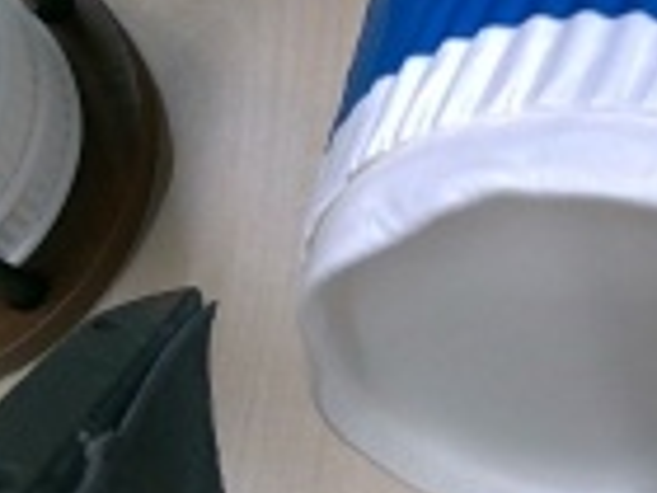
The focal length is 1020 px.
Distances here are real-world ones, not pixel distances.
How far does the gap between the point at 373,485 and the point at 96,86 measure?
10.3 cm

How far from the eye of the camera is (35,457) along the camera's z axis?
73 millimetres

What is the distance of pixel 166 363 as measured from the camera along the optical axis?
90 mm

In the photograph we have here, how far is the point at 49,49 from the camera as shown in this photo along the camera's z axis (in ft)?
0.711

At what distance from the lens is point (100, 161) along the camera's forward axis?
0.222 metres

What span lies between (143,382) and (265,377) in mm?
129

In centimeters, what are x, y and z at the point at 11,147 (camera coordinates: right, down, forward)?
(-5.8, -1.8, 19.8)

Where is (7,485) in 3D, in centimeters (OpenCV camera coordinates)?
(-2.1, 1.6, 7.1)

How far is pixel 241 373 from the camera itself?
216mm

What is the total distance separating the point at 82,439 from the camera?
0.077m

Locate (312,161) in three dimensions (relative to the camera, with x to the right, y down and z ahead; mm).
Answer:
(-3, -18, 228)

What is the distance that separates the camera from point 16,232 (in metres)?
0.207

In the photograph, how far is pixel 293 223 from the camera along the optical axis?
8.82 inches

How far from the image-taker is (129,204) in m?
0.221
